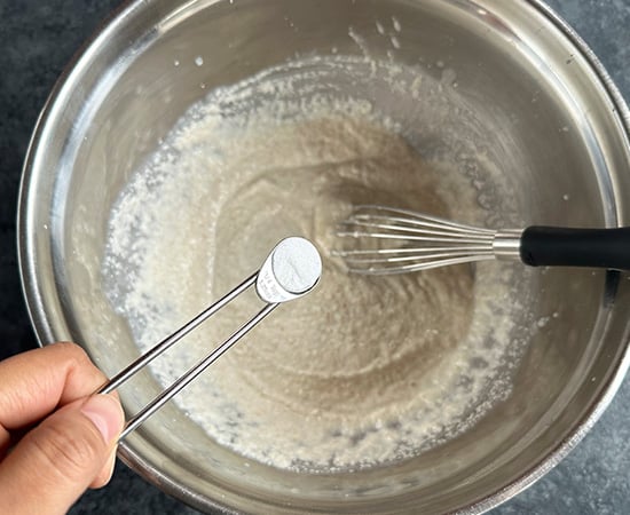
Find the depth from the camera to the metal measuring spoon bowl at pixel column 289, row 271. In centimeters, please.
31.3
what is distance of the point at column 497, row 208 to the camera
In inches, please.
14.1
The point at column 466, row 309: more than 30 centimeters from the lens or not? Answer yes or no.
Yes.
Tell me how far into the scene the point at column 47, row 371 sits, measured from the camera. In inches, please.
10.9
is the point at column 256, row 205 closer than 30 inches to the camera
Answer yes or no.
Yes.
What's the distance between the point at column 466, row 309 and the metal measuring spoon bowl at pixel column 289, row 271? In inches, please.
2.7
